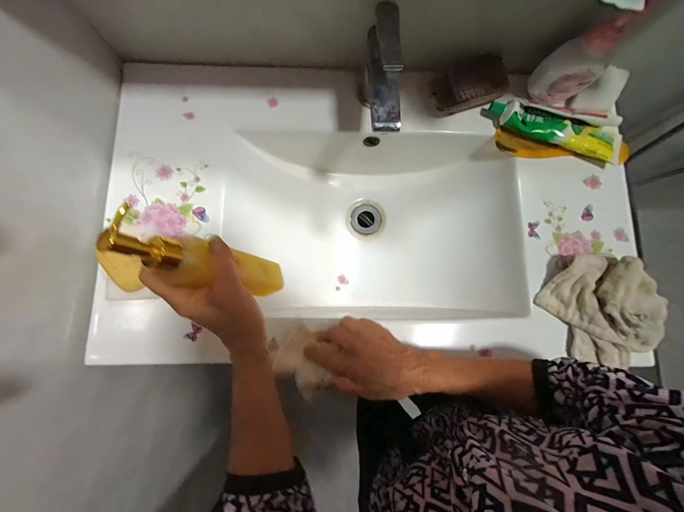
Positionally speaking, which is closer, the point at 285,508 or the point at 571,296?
the point at 285,508

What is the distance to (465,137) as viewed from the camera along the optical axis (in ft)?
1.607

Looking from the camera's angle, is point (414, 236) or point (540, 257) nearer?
point (540, 257)

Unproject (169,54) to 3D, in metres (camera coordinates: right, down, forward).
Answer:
(-0.262, -0.308, 0.452)

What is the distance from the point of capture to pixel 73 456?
0.410 metres

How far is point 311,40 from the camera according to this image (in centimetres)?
42.4

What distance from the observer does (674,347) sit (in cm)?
125.7

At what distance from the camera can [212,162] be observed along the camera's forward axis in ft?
1.510

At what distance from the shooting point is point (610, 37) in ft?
1.243

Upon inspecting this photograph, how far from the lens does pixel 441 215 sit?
55.6 cm

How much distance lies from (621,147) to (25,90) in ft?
2.601

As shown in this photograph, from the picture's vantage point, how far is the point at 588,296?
410 millimetres

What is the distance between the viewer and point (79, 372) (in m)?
0.419

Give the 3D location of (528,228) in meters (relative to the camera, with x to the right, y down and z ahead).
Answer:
(0.288, -0.042, 0.456)

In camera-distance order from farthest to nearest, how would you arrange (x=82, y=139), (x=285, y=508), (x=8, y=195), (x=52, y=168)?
(x=82, y=139)
(x=52, y=168)
(x=8, y=195)
(x=285, y=508)

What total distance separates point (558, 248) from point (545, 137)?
17.3cm

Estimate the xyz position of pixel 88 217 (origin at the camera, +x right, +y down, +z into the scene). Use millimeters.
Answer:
(-360, -54, 421)

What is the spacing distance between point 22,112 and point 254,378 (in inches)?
15.37

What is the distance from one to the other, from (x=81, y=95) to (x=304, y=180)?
0.330 m

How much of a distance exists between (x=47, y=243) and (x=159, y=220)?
0.124 meters

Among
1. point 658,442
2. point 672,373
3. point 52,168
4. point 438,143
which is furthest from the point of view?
point 672,373

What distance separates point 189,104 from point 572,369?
0.628m

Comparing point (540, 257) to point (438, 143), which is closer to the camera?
point (540, 257)
